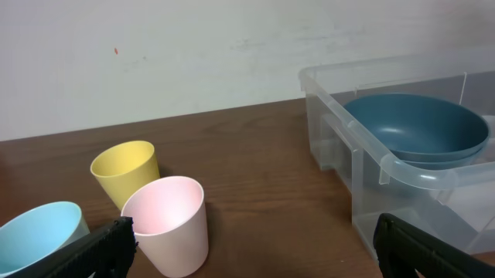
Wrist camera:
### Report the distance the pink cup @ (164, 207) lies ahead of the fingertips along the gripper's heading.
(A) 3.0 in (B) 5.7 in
B

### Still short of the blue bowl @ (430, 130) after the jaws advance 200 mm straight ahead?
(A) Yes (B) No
A

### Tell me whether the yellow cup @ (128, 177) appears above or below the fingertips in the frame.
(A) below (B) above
B

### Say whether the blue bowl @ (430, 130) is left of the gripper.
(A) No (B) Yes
A

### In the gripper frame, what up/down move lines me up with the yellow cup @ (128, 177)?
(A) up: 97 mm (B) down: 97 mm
B

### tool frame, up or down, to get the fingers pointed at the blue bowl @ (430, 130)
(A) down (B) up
A

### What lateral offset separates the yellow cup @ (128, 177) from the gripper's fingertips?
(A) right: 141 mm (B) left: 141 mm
B

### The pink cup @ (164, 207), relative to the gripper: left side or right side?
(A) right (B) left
B

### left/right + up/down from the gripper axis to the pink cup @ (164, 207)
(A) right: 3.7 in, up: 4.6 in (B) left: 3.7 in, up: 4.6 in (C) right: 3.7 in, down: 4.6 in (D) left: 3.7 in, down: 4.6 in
D

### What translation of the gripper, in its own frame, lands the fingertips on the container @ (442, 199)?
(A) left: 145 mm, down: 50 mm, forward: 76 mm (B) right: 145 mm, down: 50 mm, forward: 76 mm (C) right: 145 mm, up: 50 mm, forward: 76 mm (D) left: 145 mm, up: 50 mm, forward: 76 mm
B

